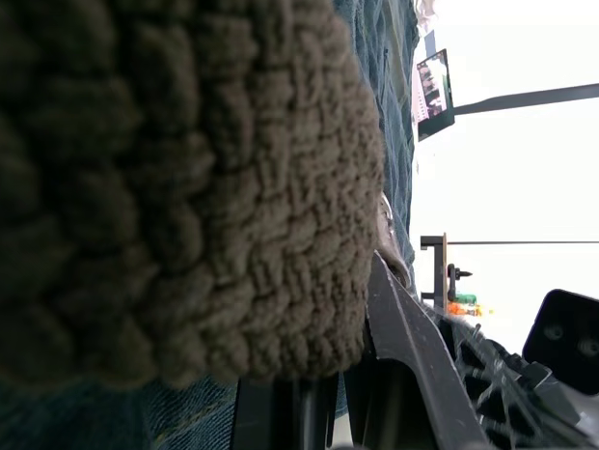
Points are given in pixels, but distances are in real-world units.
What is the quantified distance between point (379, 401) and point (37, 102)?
63 millimetres

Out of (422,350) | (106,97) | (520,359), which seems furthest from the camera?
(520,359)

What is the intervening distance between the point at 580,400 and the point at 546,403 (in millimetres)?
26

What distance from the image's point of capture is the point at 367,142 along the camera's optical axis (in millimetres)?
64

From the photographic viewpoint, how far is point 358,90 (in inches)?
2.43

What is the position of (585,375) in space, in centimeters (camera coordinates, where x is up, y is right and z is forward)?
(-6.9, 13.1, 17.3)

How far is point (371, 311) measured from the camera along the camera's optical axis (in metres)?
0.07

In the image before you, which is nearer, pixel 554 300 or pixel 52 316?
pixel 52 316

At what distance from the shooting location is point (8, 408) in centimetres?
6.0

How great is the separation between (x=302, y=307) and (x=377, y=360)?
0.050 feet

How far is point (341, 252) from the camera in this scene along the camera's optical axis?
6.1 cm

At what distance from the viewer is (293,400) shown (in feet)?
0.19

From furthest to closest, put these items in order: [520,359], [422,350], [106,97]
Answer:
[520,359], [422,350], [106,97]

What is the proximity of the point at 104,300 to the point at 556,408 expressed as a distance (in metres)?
0.18

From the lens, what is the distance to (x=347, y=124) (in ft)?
0.20

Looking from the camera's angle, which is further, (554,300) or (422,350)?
(554,300)

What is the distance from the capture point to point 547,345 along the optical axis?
0.18 m

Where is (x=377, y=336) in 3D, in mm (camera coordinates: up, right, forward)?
(-18, 13, 62)

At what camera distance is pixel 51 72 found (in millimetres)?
39

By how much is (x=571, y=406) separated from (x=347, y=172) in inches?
6.50

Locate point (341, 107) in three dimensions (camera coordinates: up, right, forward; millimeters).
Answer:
(18, 7, 59)

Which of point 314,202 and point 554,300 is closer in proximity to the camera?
point 314,202
